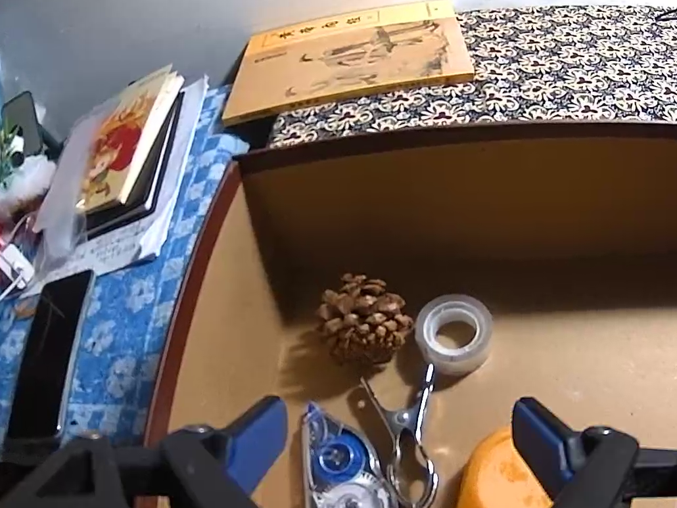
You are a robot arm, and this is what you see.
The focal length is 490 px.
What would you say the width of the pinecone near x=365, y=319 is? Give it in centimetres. That'd be about 4.9 centimetres.
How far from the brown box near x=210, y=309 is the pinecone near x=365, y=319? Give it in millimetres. Close to 76 millimetres.
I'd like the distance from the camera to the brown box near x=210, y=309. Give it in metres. 0.207 metres.
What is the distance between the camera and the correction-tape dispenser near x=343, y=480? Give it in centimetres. Maybe 22.6 centimetres.
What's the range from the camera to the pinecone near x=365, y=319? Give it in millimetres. 241 millimetres.
